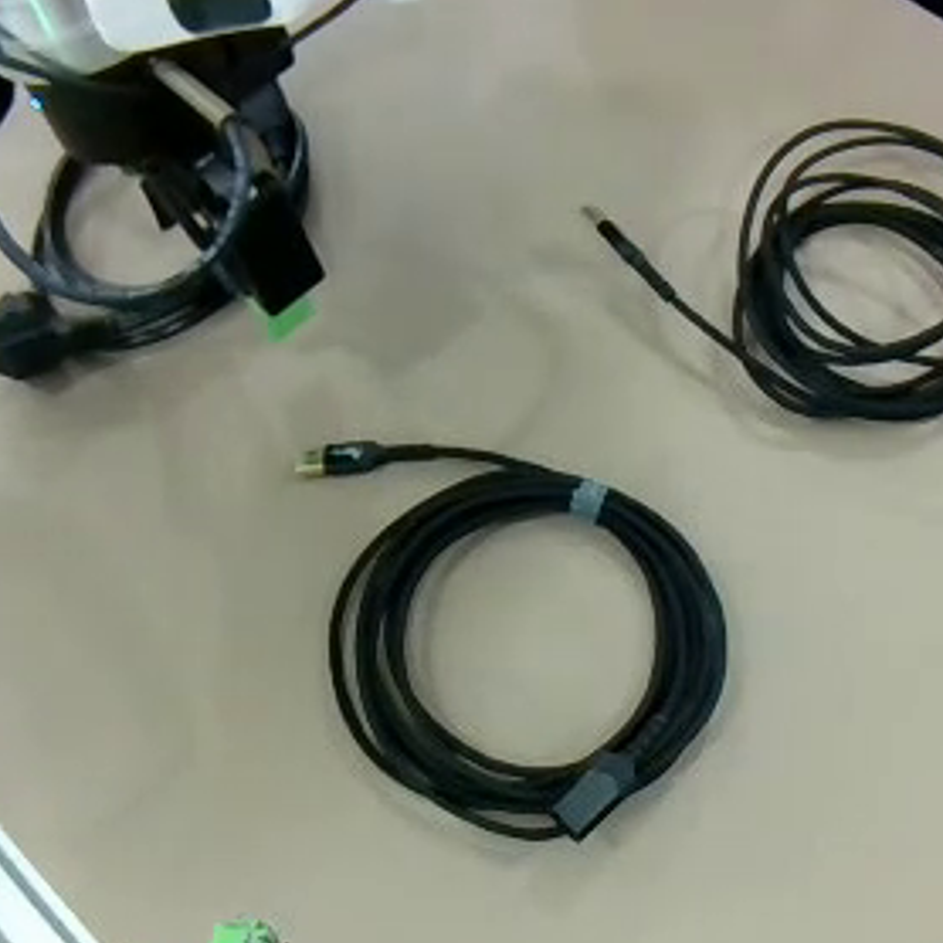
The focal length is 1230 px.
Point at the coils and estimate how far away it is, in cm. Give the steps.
Position in the image: (530, 632)
Opposite edges: (330, 642), (724, 642)
Apparent span = 724 - 330 = 394 px
Physical span ~ 15.4 cm
Distance = focal length * physical span / apparent span = 1230 * 15.4 / 394 = 48.1 cm
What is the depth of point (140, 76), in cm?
36.6
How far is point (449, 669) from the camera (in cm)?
47.4
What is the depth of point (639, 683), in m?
0.470
